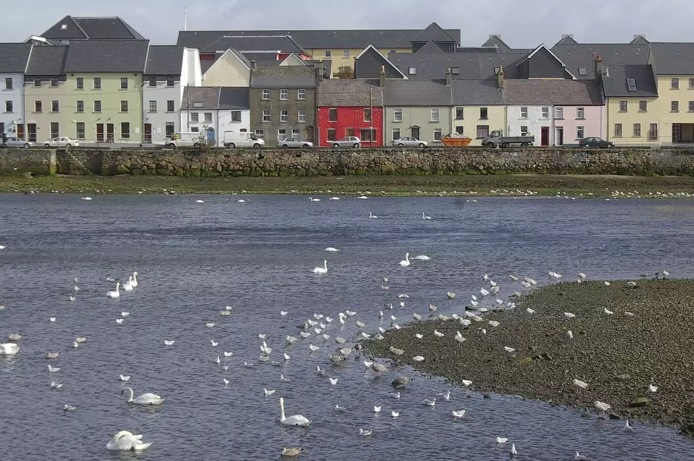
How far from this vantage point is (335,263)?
1388 inches

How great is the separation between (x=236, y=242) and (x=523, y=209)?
68.8ft

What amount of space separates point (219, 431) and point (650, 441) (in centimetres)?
630

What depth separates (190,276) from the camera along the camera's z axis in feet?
107

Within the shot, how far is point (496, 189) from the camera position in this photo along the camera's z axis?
68617mm

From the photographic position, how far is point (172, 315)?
26046mm

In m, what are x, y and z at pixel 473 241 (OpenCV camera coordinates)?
(4.83, 0.42, 41.77)

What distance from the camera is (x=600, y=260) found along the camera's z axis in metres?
35.6

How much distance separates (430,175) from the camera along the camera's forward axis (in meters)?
76.7

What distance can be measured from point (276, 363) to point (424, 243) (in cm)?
2116

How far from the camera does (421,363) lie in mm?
20335

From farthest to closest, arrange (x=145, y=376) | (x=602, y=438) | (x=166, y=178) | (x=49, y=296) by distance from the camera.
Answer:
(x=166, y=178)
(x=49, y=296)
(x=145, y=376)
(x=602, y=438)

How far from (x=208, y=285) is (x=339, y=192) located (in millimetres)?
37473

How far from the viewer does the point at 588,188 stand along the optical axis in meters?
70.3

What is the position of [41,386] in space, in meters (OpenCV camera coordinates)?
(-5.28, 2.70, 18.97)

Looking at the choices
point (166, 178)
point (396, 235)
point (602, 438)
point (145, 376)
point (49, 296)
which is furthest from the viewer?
point (166, 178)

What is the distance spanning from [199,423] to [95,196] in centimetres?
5010

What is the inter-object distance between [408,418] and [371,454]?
5.75 ft

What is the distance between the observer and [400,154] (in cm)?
7800

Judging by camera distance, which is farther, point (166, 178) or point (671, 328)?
point (166, 178)

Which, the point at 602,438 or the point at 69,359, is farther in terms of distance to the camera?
the point at 69,359

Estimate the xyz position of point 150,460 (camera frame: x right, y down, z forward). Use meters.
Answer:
(-2.69, 3.16, 15.06)

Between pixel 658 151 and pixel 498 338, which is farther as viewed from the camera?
pixel 658 151
